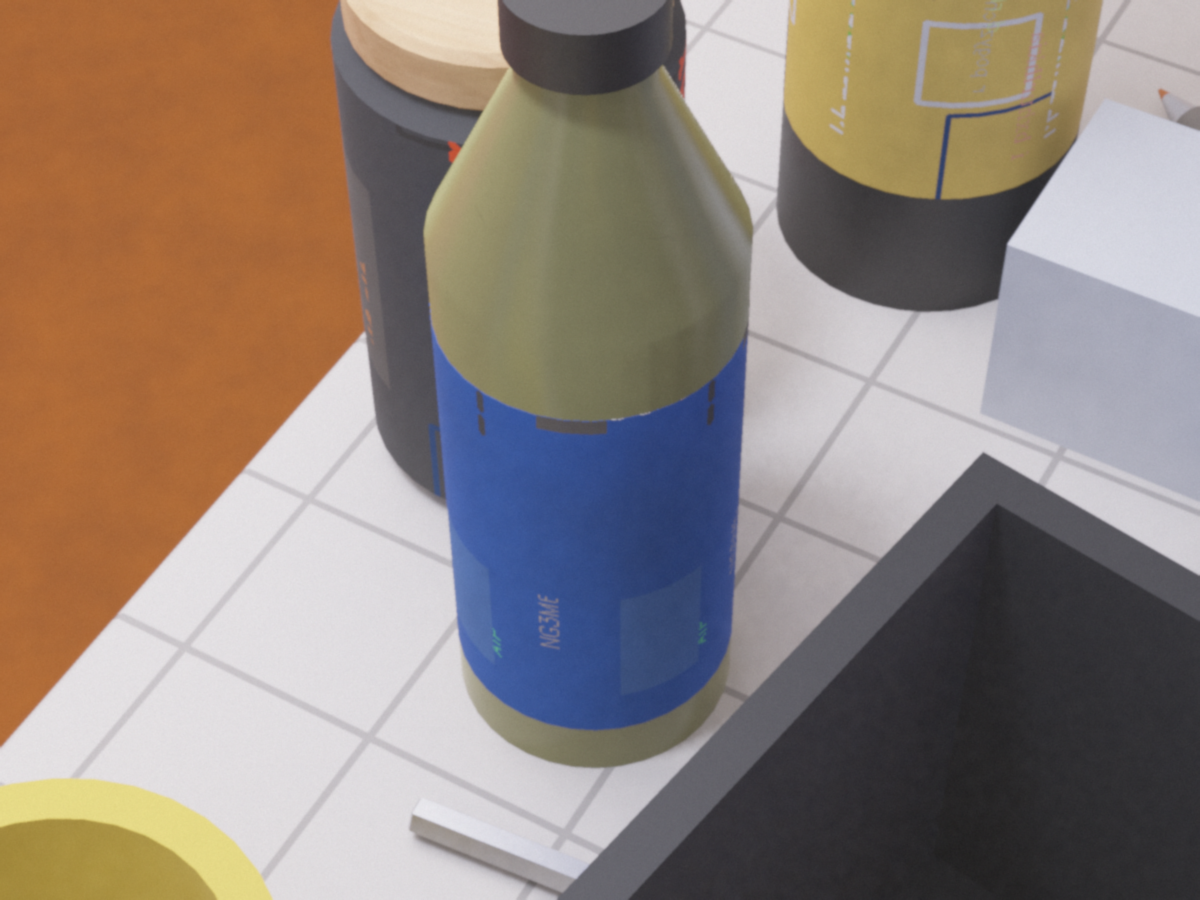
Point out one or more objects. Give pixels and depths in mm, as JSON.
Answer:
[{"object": "bottle", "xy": [591, 388], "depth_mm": 442}]

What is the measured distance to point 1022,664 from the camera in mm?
453

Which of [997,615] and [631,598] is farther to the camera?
[631,598]

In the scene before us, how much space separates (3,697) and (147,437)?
9.43 inches

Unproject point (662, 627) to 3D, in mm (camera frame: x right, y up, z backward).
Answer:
(13, -37, -503)

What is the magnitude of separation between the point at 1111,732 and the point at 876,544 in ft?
0.447

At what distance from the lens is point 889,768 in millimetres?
457

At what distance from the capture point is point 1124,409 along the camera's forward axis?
577 mm

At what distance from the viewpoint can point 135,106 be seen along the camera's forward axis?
2.008 m

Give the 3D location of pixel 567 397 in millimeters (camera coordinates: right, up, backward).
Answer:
(-6, 10, -444)

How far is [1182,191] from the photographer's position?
571 millimetres

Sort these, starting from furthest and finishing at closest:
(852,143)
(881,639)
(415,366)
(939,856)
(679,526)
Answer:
(852,143), (415,366), (939,856), (679,526), (881,639)

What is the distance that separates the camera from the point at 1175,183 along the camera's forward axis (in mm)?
573

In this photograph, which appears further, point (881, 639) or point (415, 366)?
point (415, 366)

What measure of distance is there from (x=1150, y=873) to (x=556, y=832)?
0.424 feet

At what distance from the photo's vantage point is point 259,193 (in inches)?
76.33

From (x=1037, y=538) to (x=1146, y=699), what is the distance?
0.120 ft

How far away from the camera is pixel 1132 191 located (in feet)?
1.873
